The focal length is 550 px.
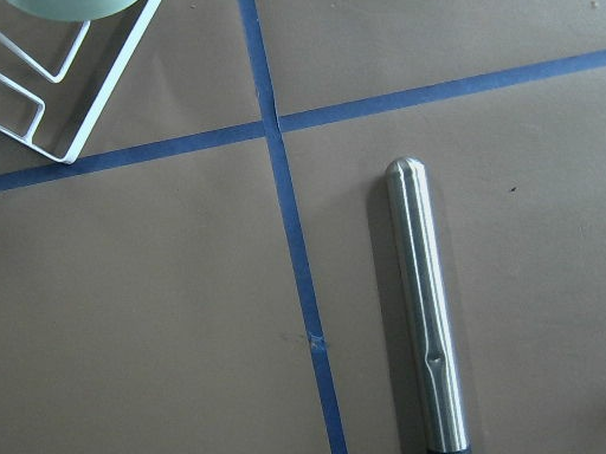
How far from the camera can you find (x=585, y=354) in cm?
34.8

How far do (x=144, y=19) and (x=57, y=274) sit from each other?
6.37 inches

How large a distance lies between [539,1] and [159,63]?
0.762 ft

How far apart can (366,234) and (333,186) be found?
0.036 m

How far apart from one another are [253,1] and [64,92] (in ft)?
0.412

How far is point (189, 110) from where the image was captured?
1.087 feet

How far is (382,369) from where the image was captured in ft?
1.113

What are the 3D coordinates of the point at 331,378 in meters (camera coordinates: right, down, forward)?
(0.018, 0.094, 0.337)

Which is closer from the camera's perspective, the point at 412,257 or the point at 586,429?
the point at 412,257

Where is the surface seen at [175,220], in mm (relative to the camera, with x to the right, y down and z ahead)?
(-77, -4, 331)

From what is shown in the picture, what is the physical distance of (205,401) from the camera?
0.332 metres

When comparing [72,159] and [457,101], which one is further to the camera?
[457,101]

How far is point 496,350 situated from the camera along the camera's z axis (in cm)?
34.4

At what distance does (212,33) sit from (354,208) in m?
0.135

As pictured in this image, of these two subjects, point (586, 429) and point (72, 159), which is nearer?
point (72, 159)

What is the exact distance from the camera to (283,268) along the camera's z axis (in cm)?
33.5

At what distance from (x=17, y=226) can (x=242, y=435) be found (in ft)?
0.614

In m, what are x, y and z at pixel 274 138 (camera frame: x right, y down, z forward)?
(-0.018, -0.053, 0.335)

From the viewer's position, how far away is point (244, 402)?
1.095ft

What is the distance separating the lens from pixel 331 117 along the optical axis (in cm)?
33.7

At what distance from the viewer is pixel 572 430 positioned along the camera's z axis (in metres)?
0.348
